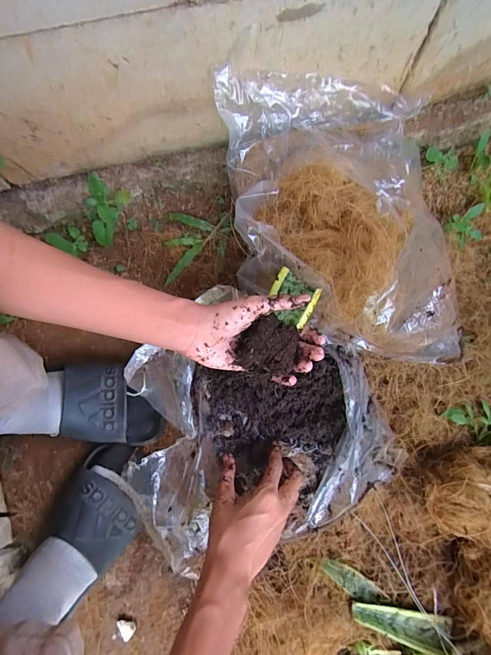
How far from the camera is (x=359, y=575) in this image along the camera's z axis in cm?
44.9

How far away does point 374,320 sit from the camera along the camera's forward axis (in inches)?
16.74

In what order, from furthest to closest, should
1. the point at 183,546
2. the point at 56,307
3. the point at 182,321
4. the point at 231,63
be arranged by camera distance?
the point at 183,546, the point at 231,63, the point at 182,321, the point at 56,307

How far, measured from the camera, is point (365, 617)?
1.397ft

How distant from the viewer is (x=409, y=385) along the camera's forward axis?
19.60 inches

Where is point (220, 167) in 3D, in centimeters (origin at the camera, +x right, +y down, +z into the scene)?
(-3.9, -24.9, 53.4)

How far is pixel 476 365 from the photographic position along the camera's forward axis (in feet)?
1.627

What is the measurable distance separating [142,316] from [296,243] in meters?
0.213

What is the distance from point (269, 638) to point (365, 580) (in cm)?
14.6

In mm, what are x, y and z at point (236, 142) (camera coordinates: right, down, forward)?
(-12, -248, 461)

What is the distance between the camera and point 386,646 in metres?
0.432

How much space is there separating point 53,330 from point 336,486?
49.3 cm

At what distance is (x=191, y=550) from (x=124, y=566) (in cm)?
11.6

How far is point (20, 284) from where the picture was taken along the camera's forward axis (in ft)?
0.980

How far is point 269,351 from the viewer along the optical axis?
374 millimetres

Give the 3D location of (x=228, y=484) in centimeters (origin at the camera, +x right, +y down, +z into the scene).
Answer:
(-2.1, 20.2, 44.2)

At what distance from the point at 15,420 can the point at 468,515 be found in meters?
0.562

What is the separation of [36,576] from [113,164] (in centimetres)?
54.9

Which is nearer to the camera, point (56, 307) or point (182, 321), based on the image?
point (56, 307)

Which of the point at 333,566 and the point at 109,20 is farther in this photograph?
the point at 333,566

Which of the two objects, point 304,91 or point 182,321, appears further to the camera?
point 304,91

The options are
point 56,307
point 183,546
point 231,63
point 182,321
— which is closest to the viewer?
point 56,307

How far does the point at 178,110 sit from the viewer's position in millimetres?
451
